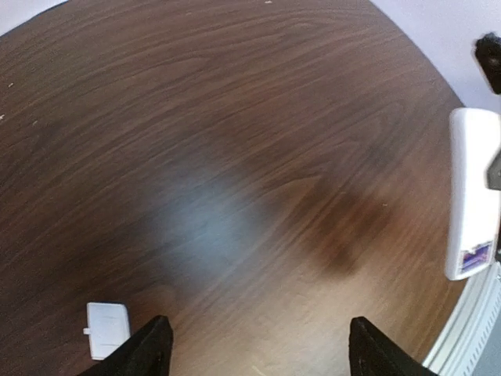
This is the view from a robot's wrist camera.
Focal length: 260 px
fingertips to the remote control, full move in tool frame pls
The fingertips need to go 15.2 centimetres to the right, 2.6 centimetres up and 7.1 centimetres forward.
If the hand keeps moving straight where it points, how far until the fingertips are level with the batteries?
6.3 centimetres.
what's the side-to-side gap from the fingers to the batteries
Approximately 17.5 centimetres to the right.
